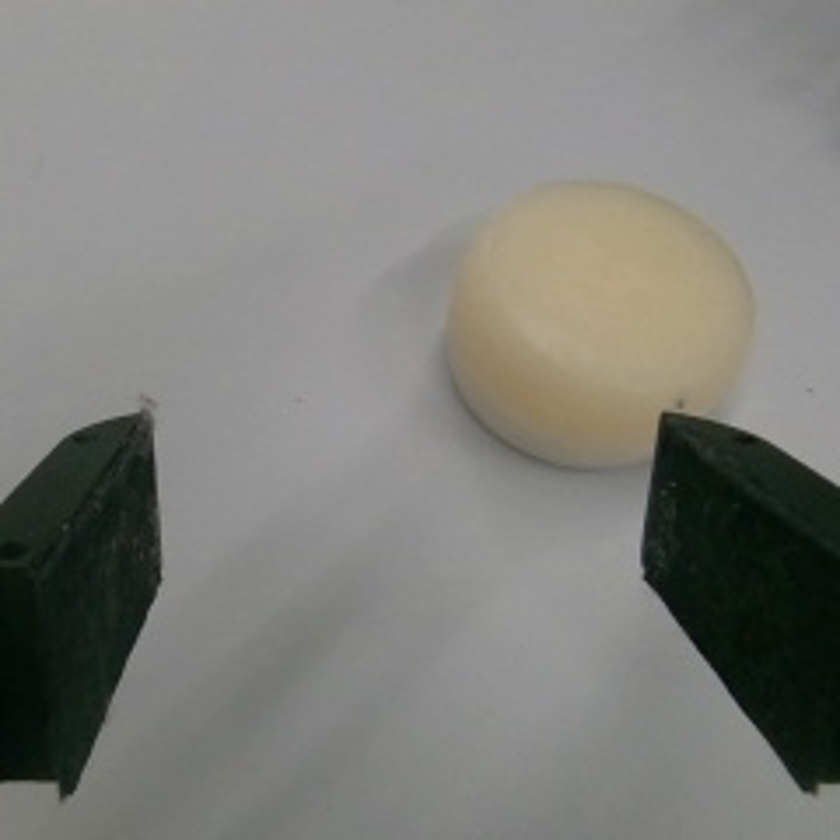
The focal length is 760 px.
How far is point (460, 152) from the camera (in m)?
0.238
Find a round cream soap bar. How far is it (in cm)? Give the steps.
Pixel: (603, 306)
Opposite edges: (465, 260), (725, 390)
Apparent size = sqrt((725 - 465)**2 + (390 - 260)**2) = 291 px
Actual size ~ 6.1 cm
Depth = focal length * actual size / apparent size = 760 * 6.1 / 291 = 15.9 cm
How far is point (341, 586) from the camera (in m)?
0.162
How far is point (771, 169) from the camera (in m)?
0.241
